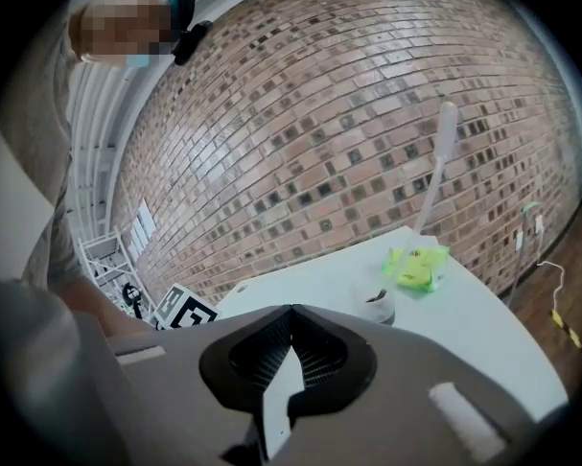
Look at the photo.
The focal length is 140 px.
What's the range from the camera to the bright green crinkled packet @ (417,267)? Answer in a sentence.
It's about 21.1cm away.
Now find how far the spot at (314,194) is from the bright green crinkled packet @ (417,267). Answer in a sentence.
I'd say 38.8cm.
camera to the spot at (344,220) distance pls
Tell me briefly.
Looks like 50.2cm.
What's the range from the camera to the spot at (282,245)? Tell me briefly.
60.7cm.
I want to know how far the spot at (257,187) is from the camera. Answer in a sentence.
It's 56.2cm away.
